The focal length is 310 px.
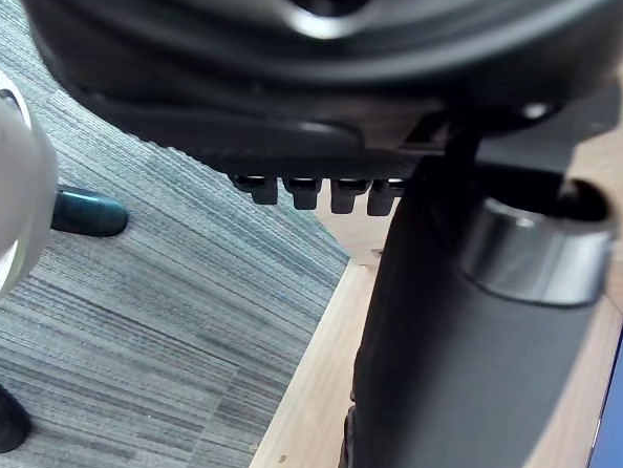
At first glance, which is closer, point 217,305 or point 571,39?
point 571,39

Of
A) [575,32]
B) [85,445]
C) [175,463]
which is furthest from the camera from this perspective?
[175,463]

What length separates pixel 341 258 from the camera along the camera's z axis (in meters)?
0.728

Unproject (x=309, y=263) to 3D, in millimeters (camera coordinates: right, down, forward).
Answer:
(-4, 66, 693)

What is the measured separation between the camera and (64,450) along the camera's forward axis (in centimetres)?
49.3

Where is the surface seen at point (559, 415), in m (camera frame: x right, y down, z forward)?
(0.237, 0.173, 0.279)

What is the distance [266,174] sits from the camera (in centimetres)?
8.4

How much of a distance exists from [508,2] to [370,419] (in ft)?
0.231

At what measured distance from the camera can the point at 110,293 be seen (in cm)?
53.3

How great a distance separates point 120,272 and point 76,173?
17.0cm

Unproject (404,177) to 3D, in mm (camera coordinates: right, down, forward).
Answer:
(21, -13, 71)

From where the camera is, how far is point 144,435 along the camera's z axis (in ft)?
1.779

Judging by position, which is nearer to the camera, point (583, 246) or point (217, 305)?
point (583, 246)

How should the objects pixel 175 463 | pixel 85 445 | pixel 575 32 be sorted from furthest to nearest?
pixel 175 463 > pixel 85 445 > pixel 575 32

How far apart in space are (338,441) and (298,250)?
1.336 ft

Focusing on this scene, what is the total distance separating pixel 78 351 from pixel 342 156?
0.619m

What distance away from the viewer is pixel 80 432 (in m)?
0.504

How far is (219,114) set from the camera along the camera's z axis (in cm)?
5.2

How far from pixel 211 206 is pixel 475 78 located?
0.605 m

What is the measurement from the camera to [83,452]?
50.4 centimetres

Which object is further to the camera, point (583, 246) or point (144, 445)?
point (144, 445)

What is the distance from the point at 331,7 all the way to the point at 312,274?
66.4 centimetres

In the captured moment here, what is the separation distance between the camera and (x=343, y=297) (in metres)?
0.681
